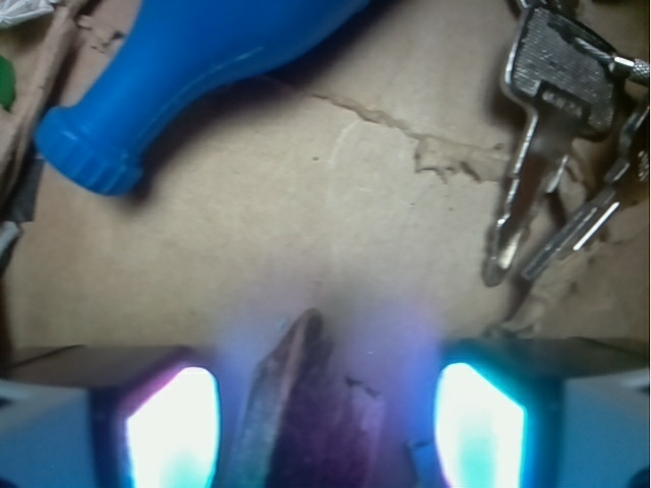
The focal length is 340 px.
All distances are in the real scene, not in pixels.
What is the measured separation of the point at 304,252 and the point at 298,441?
0.121 feet

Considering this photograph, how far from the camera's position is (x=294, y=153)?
0.067m

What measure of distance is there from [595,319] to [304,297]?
0.186 feet

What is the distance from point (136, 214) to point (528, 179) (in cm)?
7.7

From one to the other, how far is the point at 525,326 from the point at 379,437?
3.5 cm

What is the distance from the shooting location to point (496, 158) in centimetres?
6.4

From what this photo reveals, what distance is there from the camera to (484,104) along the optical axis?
6.4 centimetres

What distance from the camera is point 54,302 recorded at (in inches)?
2.68

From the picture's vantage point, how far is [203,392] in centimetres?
6.7

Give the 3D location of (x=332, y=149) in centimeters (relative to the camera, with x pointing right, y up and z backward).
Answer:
(0.4, 2.0, -6.6)

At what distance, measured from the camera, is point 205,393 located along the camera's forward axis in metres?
0.067

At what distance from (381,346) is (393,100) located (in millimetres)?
48

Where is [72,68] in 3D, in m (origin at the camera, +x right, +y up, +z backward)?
(-0.052, 0.040, -0.069)

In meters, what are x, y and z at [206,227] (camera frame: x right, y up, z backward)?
(-0.020, 0.004, -0.067)

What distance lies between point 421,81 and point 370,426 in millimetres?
68

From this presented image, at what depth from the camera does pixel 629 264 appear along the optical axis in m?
0.060

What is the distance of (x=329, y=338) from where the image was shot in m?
0.065

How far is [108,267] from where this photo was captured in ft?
0.222
